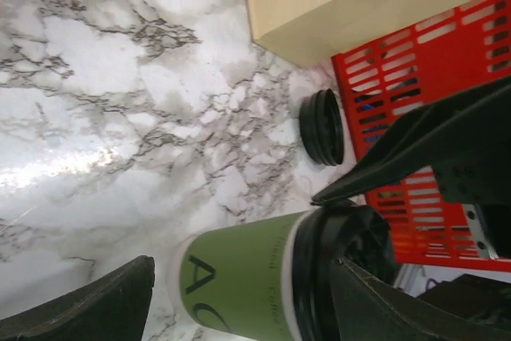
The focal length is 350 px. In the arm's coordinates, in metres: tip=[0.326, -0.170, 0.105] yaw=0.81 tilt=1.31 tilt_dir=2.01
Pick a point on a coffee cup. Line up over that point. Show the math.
Coffee cup: pixel (236, 281)
Where the gripper would land: (115, 276)
Gap right in the image ≈ 0.028 m
Gap up in the image ≈ -0.004 m
Image right, in the arm's axes = (cos(yaw), sin(yaw)) = (cos(0.81), sin(0.81)) = (0.689, 0.724)
Image up, in the arm's axes = (-sin(yaw), cos(yaw)) = (-0.724, 0.689)
Move = gap right × image right + gap up × image up = 0.028 × (0.689, 0.724) + (-0.004) × (-0.724, 0.689) = (0.022, 0.018) m
New position = tip + move = (0.326, -0.170) + (0.022, 0.018) = (0.348, -0.152) m
Length of the move = √(0.022² + 0.018²) = 0.028 m
Already lined up (within 0.02 m)? 0.028 ≥ 0.02, so no
